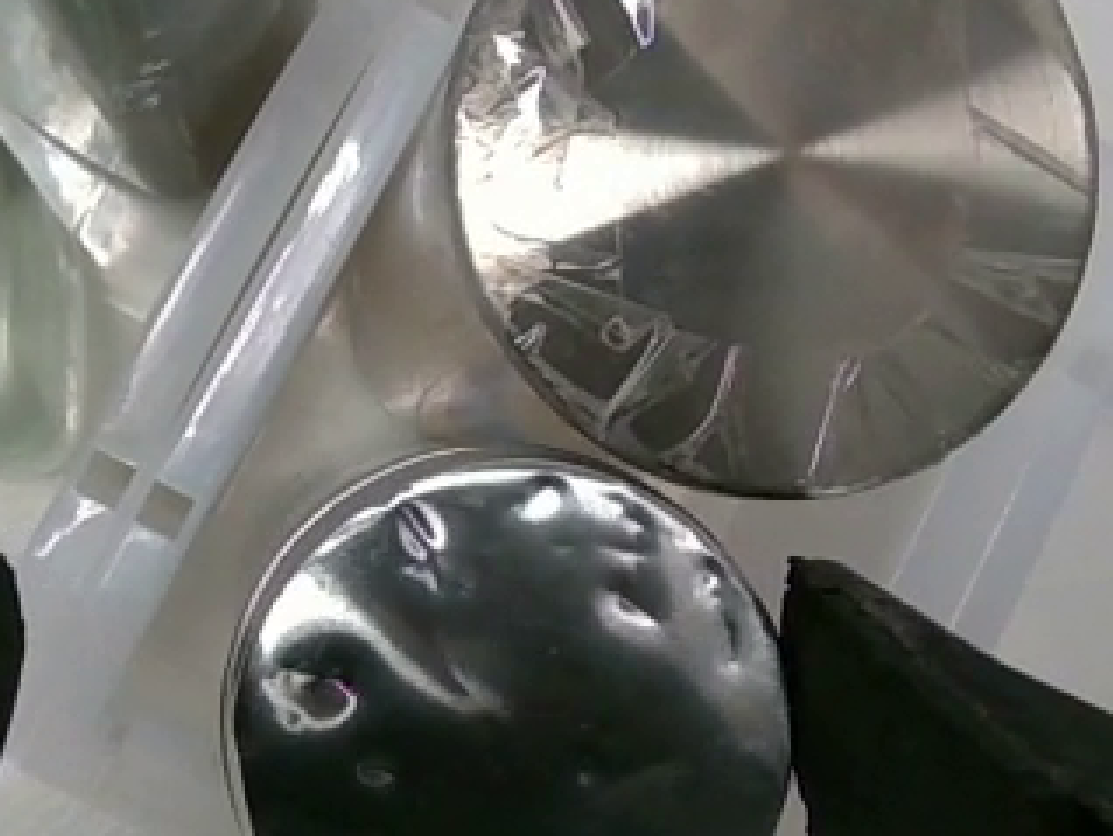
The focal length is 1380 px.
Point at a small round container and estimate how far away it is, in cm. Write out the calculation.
Pixel: (512, 711)
Edges: (229, 736), (785, 736)
Size in pixels = 785 - 229 = 556 px
Physical size ≈ 5.5 cm
Depth = focal length * physical size / size in pixels = 1380 * 5.5 / 556 = 13.7 cm
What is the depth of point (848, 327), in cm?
13.7
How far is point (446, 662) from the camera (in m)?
0.134
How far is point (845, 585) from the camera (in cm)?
13.1
